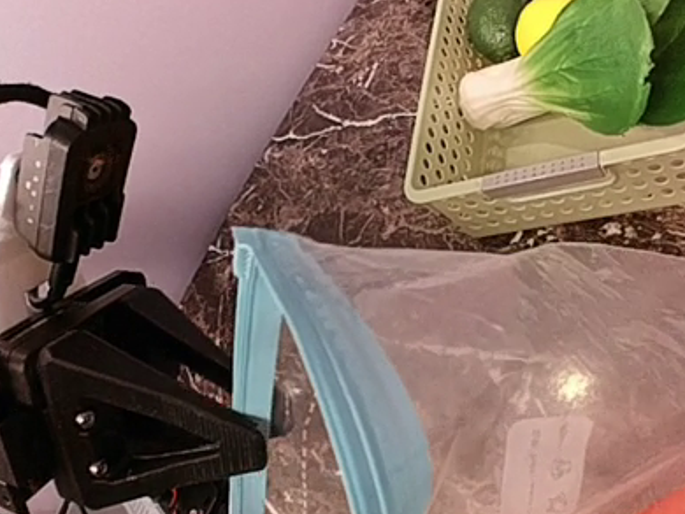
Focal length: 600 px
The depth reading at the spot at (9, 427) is 0.179 meters.
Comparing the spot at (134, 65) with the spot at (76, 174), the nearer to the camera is the spot at (76, 174).
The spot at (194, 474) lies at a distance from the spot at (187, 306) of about 0.562 meters.
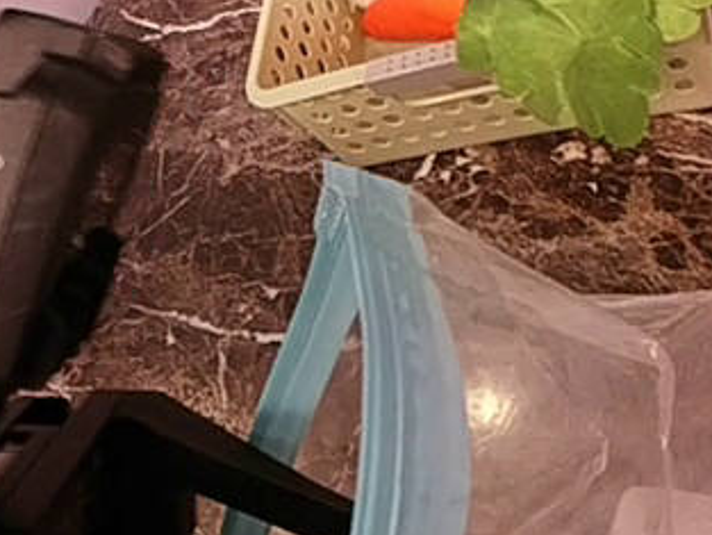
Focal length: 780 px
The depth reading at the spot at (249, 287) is 0.417 meters.
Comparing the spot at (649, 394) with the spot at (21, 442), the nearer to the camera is the spot at (21, 442).
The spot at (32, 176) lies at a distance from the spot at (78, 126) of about 0.008 meters.
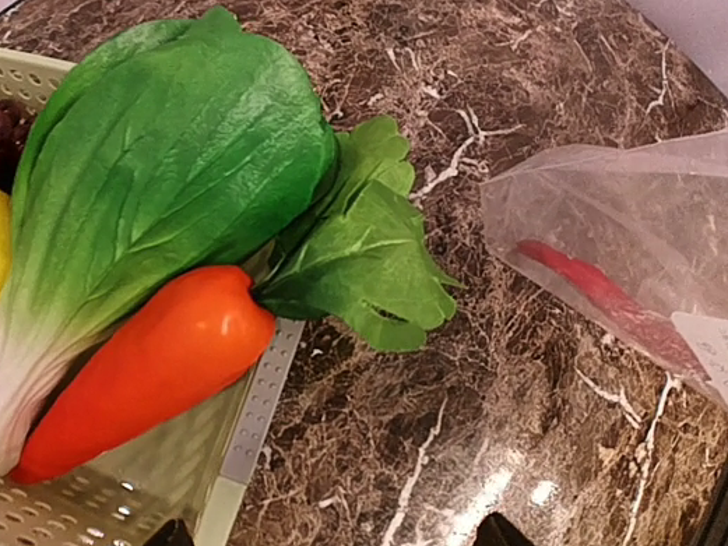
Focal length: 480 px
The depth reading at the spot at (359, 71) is 0.331 meters.
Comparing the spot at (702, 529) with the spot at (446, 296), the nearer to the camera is the spot at (446, 296).
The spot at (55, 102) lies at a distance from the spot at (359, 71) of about 0.232 meters.
